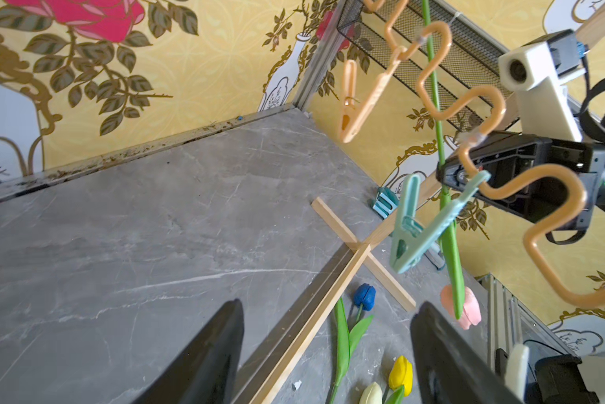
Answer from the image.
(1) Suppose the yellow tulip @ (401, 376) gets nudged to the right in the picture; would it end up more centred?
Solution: No
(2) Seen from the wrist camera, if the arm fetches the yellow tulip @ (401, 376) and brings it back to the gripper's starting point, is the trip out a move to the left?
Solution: No
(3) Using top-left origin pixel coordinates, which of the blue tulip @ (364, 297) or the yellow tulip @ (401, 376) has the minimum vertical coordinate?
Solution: The blue tulip
